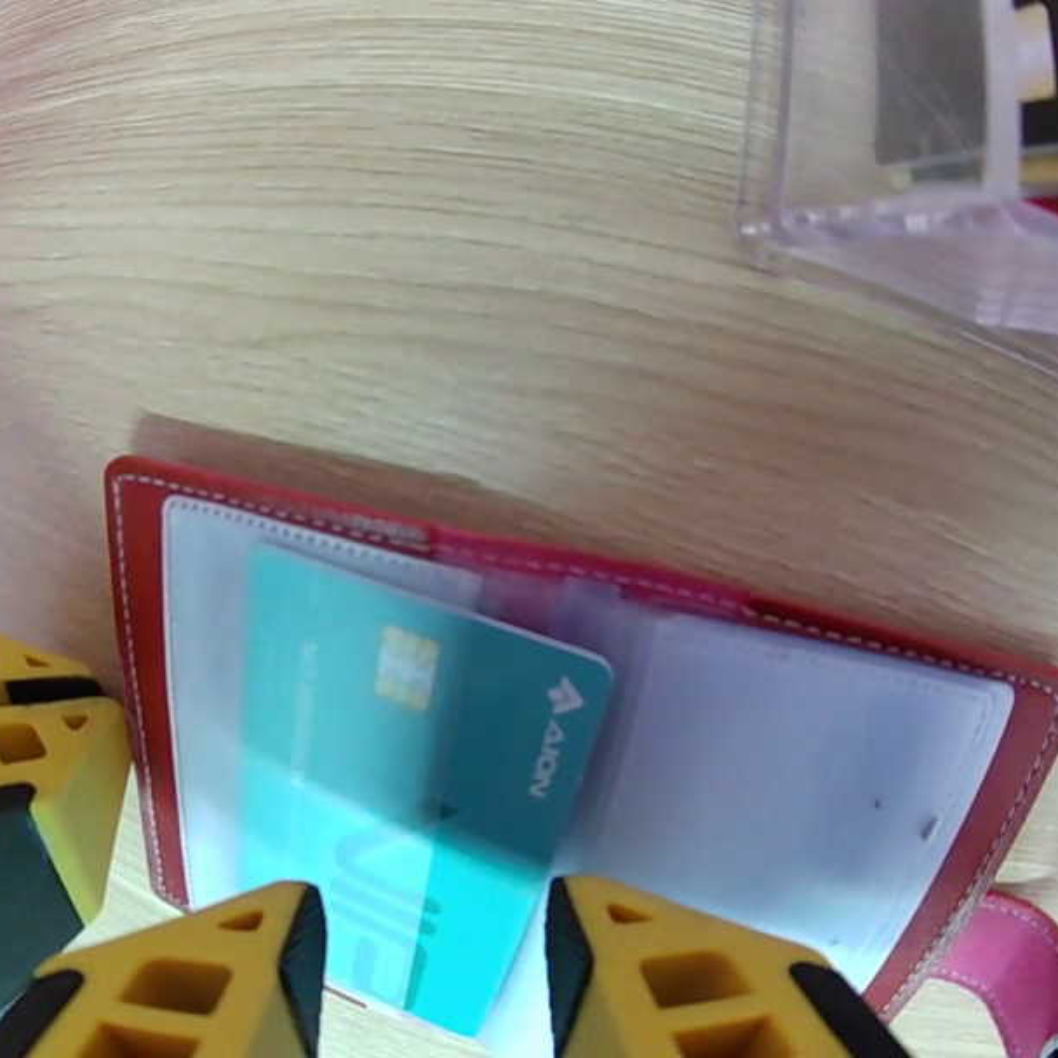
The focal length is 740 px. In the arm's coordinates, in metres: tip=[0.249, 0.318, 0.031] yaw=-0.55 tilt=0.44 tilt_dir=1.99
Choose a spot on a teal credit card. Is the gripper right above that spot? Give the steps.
Teal credit card: at (418, 733)
Spot straight below the gripper: (476, 851)
Gap right in the image ≈ -0.009 m
Gap up in the image ≈ 0.019 m
Image right, in the arm's axes = (cos(yaw), sin(yaw)) = (cos(-0.55), sin(-0.55)) = (0.853, -0.523)
Image up, in the arm's axes = (-sin(yaw), cos(yaw)) = (0.523, 0.853)
Move = gap right · image right + gap up · image up = -0.009 · (0.853, -0.523) + 0.019 · (0.523, 0.853) = (0.002, 0.021) m
Goal = tip + move = (0.249, 0.318) + (0.002, 0.021) = (0.251, 0.339) m
Length of the move = √(0.002² + 0.021²) = 0.021 m
Lined up (within 0.02 m)? 0.021 ≥ 0.02, so no
